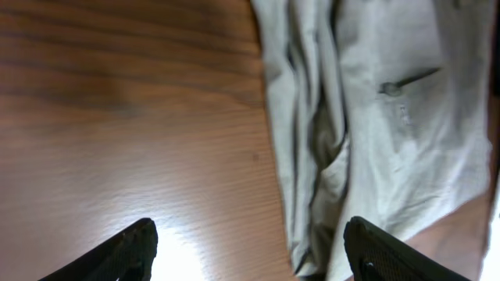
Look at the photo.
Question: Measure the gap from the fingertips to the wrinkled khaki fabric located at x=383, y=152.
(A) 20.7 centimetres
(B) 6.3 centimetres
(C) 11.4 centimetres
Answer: A

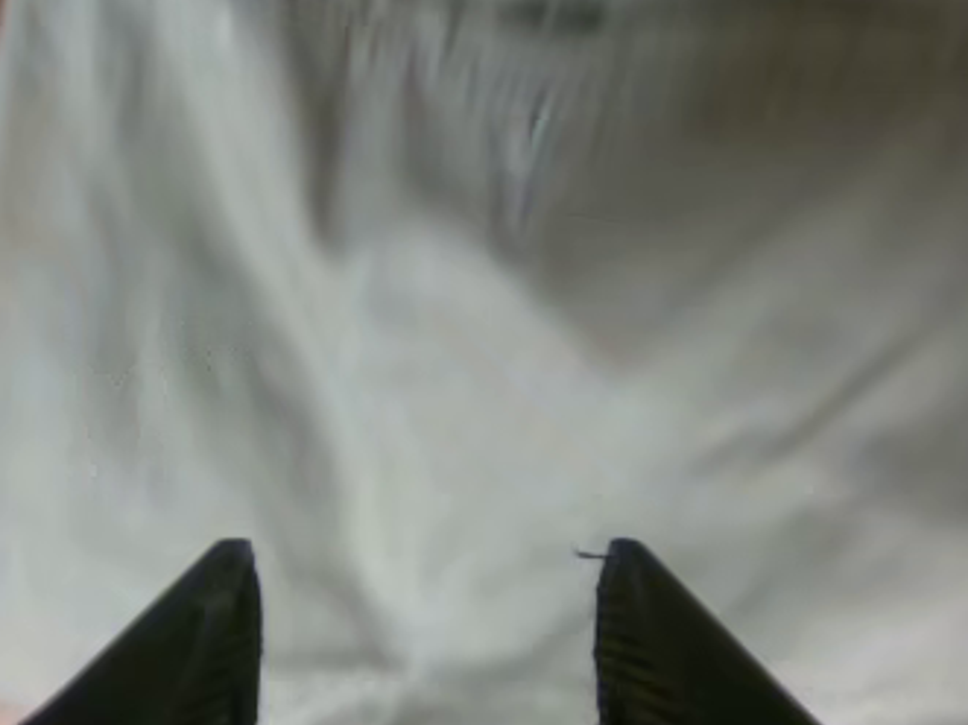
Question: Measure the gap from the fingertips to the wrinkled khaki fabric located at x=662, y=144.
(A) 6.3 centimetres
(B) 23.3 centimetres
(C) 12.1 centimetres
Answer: C

